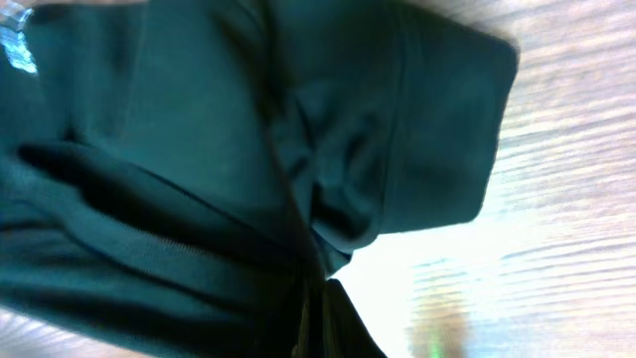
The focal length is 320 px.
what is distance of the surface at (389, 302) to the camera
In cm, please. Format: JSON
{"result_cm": 27.7}

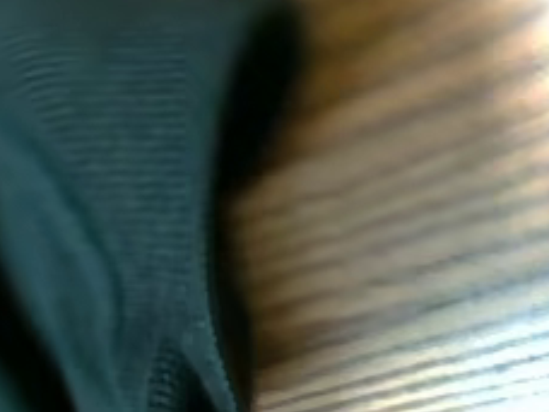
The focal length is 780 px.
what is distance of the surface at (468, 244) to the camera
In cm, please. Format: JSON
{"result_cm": 16.3}

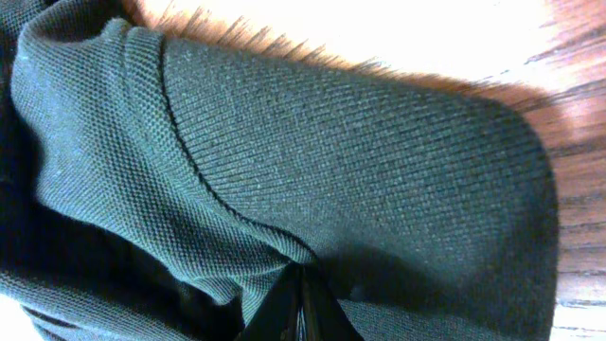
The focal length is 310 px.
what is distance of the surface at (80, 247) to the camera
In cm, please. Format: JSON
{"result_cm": 10.9}

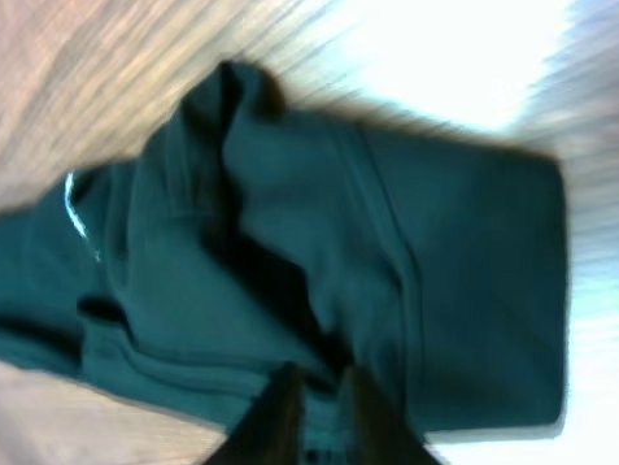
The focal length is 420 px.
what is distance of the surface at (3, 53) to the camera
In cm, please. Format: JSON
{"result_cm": 24.6}

